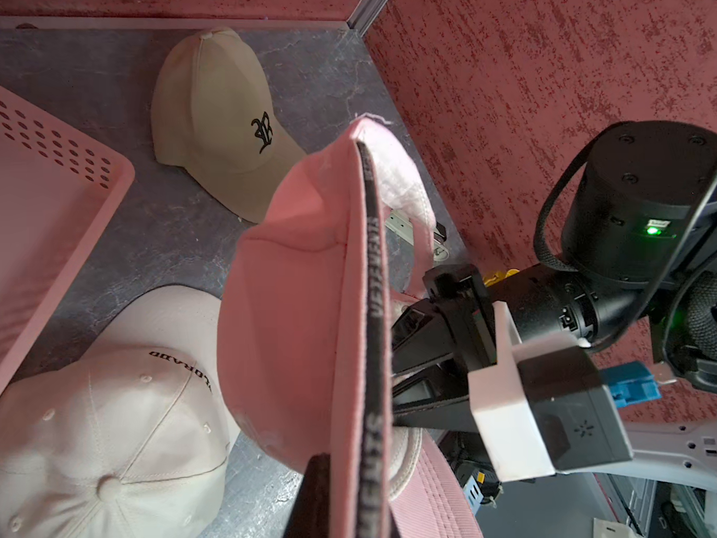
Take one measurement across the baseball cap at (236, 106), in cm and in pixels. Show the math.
Actual size: about 16.0 cm
Endpoints: (190, 174), (262, 68)
Size in the image = sqrt((262 - 190)^2 + (174 - 68)^2) = 128 px
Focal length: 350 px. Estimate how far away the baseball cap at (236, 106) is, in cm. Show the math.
Depth = focal length * actual size / size in the image = 350 * 16.0 / 128 = 43.8 cm
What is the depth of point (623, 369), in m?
0.140
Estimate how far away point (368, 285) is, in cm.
7.5
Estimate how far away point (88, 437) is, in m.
0.249
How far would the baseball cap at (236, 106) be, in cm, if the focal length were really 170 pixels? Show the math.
Depth = focal length * actual size / size in the image = 170 * 16.0 / 128 = 21.2 cm
